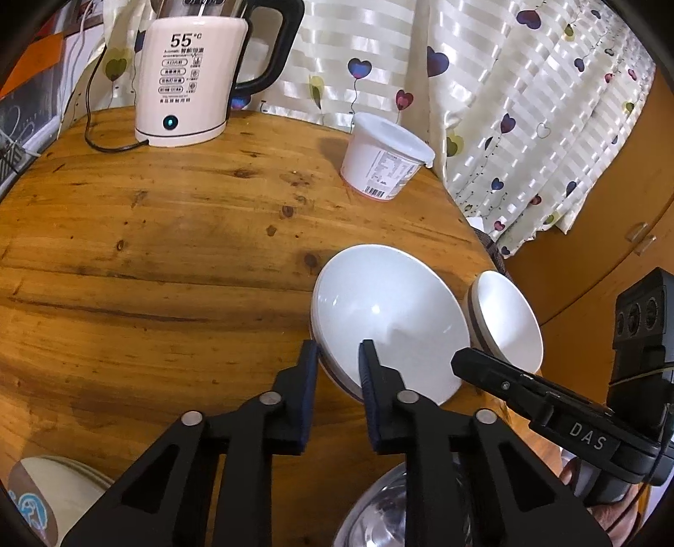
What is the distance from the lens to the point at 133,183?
7.85 inches

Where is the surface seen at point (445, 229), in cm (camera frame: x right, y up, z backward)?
(17.1, 8.1, -37.2)

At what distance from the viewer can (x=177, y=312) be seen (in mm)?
158

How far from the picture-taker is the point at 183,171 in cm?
23.6

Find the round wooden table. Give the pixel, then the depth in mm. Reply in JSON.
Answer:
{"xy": [160, 235], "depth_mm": 184}

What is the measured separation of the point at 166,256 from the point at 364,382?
17.9 centimetres

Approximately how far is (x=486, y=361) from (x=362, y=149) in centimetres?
26.8

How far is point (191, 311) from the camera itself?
163 millimetres

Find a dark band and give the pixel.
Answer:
[479,324]

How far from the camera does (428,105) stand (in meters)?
0.407

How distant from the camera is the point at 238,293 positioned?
18.6 cm

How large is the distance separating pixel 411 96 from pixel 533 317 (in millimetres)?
491

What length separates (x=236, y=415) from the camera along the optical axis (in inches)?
2.65

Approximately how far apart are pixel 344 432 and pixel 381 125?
0.340m

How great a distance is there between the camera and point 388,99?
44.1 cm

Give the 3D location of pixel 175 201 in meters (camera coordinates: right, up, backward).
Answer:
(-0.156, 0.079, -0.210)

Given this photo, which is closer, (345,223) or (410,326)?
(410,326)

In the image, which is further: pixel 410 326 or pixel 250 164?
pixel 250 164

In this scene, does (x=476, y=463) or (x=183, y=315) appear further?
(x=183, y=315)
